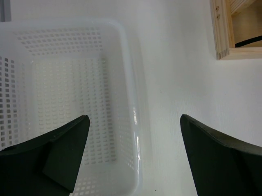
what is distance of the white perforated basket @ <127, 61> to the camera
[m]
0.306 metres or so.
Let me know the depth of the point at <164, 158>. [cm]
40.0 centimetres.
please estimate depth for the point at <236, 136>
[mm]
The point at <236, 136> sits about 422 millimetres away.
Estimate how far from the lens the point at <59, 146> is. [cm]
It's about 9.2 centimetres away.
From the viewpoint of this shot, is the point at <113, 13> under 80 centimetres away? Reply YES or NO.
YES
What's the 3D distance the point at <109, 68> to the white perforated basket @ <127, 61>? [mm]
~104 millimetres
